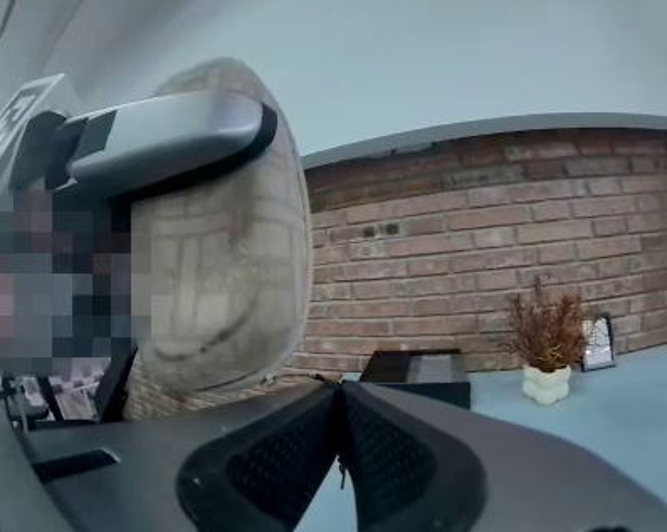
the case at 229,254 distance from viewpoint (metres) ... 0.110
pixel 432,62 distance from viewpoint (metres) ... 0.539
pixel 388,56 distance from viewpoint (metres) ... 0.581
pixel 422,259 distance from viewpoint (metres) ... 0.706
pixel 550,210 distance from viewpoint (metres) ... 0.561
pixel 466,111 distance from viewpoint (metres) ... 0.519
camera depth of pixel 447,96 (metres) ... 0.532
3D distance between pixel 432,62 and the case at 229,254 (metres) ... 0.756
